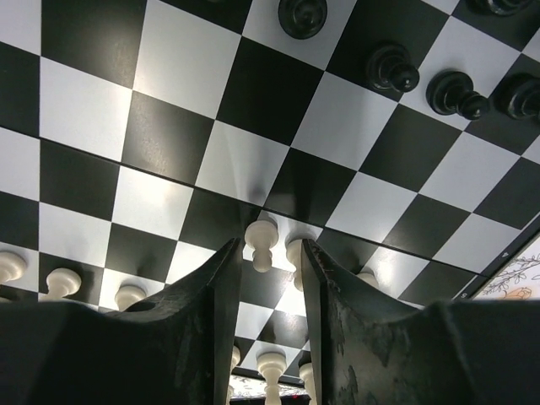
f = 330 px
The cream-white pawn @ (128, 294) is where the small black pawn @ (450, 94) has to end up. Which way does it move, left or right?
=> left
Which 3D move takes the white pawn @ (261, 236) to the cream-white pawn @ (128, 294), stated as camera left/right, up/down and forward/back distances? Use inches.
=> 2.8 to the left; 1.3 down; 0.9 forward
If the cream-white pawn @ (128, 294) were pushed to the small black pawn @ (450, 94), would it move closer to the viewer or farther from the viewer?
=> closer
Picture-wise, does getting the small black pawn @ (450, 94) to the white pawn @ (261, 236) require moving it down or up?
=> down
